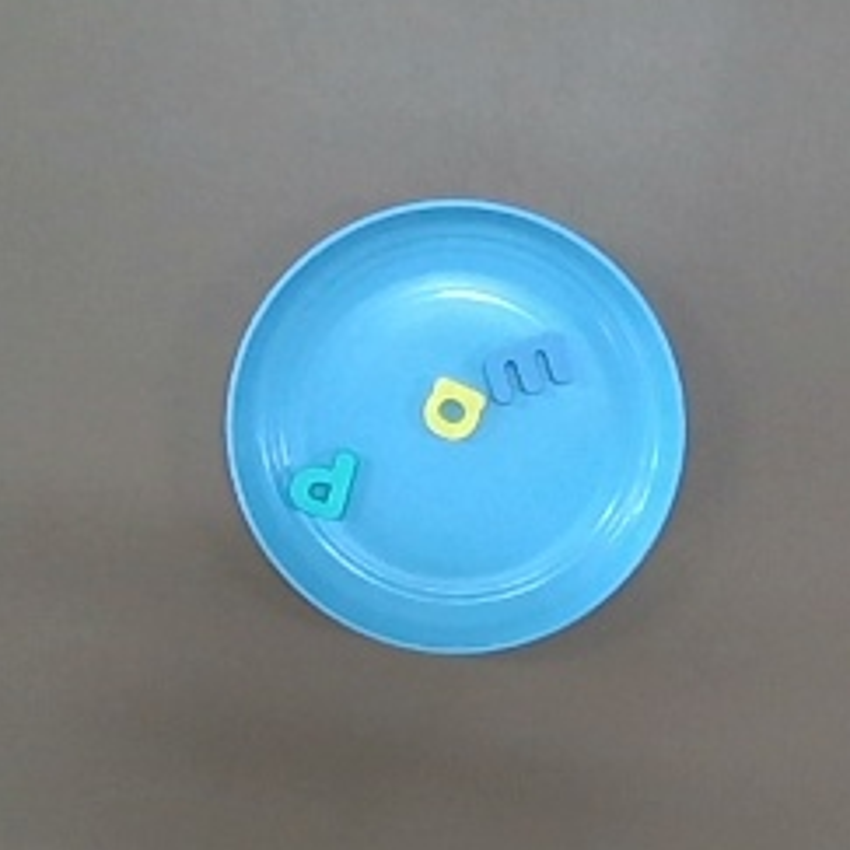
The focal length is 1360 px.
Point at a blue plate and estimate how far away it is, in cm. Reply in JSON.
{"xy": [463, 515], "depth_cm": 60.9}
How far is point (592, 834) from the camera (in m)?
0.64
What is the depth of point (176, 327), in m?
0.60
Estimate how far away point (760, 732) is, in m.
0.64
